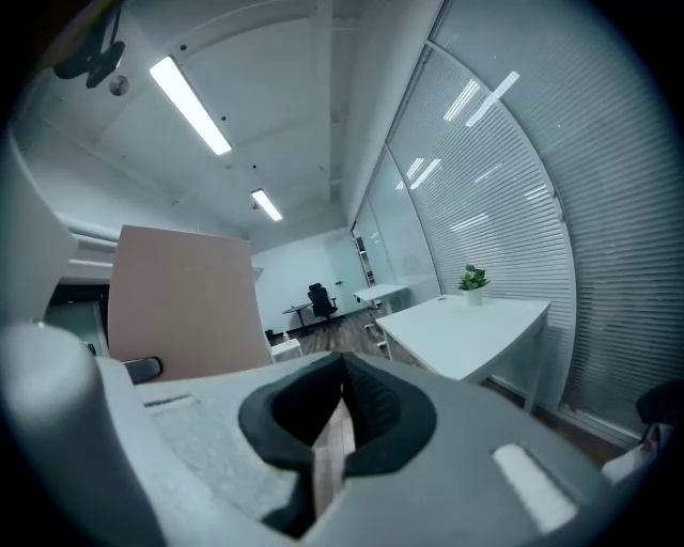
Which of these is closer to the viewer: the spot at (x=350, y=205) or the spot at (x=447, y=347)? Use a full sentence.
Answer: Of the two, the spot at (x=350, y=205) and the spot at (x=447, y=347), the one nearest the camera is the spot at (x=447, y=347).
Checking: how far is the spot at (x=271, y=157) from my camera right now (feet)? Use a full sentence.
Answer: Along the camera's viewing axis, the spot at (x=271, y=157) is 7.6 ft out.
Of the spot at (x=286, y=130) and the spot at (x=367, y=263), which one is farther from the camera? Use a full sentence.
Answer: In this photo, of the spot at (x=367, y=263) and the spot at (x=286, y=130), the more distant one is the spot at (x=367, y=263).
